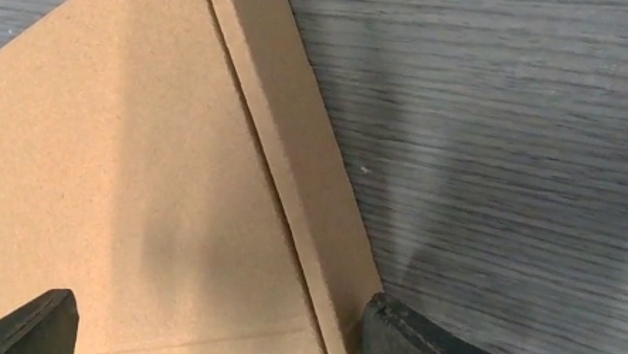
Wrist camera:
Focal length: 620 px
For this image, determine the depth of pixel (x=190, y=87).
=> ~145 millimeters
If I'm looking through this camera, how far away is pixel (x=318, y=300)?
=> ~143 millimeters
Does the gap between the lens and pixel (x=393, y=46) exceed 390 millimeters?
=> No
